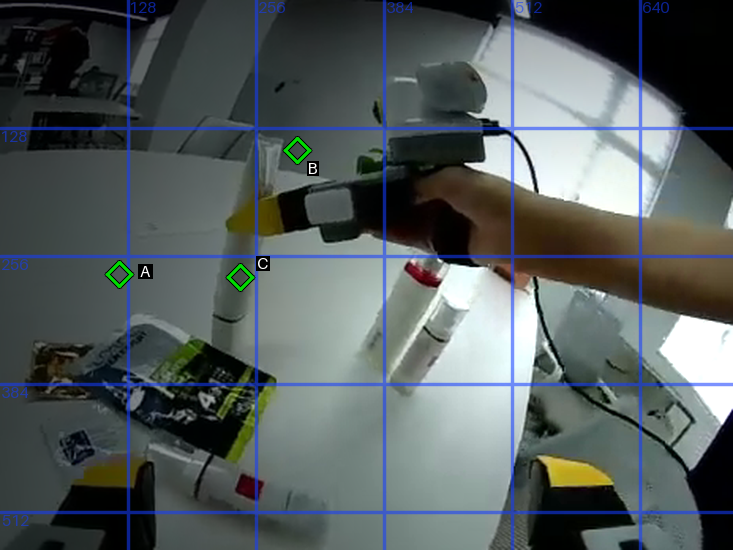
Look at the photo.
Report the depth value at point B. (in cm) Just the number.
310.7
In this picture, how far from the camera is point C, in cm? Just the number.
26.1
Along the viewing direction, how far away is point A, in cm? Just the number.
31.8
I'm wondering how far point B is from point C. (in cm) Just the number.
315.5
